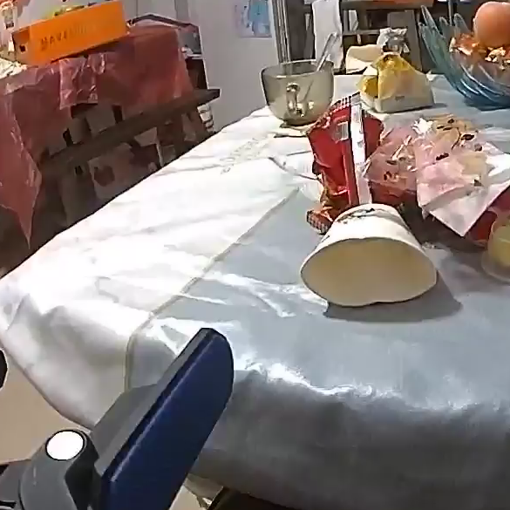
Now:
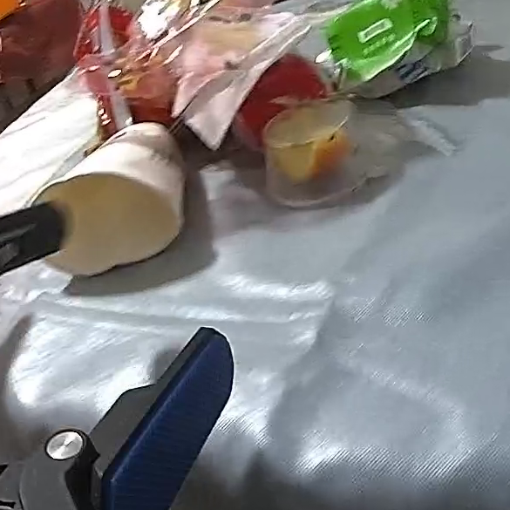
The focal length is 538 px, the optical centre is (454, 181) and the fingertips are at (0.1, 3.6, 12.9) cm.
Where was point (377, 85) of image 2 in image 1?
out of view
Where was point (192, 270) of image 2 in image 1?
[446, 313]
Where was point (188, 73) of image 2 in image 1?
[426, 177]
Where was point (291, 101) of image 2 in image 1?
[499, 212]
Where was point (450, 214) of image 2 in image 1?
out of view
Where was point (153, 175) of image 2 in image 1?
[418, 246]
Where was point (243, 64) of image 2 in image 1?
[483, 183]
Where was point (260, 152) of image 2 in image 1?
[481, 242]
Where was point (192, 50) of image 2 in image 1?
[425, 159]
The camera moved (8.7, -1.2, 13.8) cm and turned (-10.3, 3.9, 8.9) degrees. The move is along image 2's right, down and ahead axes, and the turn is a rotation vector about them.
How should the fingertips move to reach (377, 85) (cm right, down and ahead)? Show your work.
In image 1: out of view, so can't triangulate
Depth ≈ 30.2 cm
Right of the camera = (x - centre x) · depth / focal length = (377 - 454) · 30.2 / 538 = -4.3 cm
Down from the camera = (y - centre y) · depth / focal length = (85 - 181) · 30.2 / 538 = -5.4 cm
From the fingertips = (right, down, depth) - fingertips = (-4.3, -5.4, 30.2) - (0.1, 3.6, 12.9) = (-4.4, -9.0, 17.3) cm
Would closing now pinch that exact spot? no
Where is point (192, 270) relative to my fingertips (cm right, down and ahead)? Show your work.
In image 1: (446, 313)
Lens distortion: too large to triangulate
Depth ≈ 19.9 cm
Right of the camera ≈ -10.7 cm
Down from the camera ≈ 3.7 cm
From the fingertips = (right, down, depth) - fingertips = (-10.7, 3.7, 19.9) - (0.1, 3.6, 12.9) = (-10.8, 0.1, 7.0) cm
Would closing now pinch that exact spot? no
